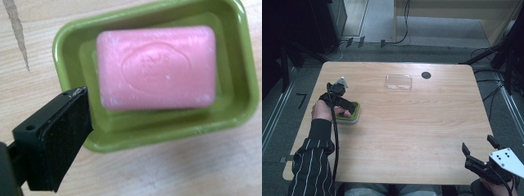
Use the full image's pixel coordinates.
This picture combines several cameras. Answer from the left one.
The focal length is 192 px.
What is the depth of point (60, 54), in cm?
12.7
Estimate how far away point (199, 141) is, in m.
0.167
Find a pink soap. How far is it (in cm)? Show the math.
Position in the image: (157, 67)
Edges: (98, 71), (215, 66)
Size in pixels = √((215 − 98)² + (71 − 66)²) = 117 px
Real size ≈ 7.4 cm
Depth = focal length × real size / size in pixels = 192 × 7.4 / 117 = 12.1 cm
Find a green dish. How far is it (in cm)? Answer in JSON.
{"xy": [237, 74], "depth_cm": 13.5}
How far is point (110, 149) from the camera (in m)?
0.135
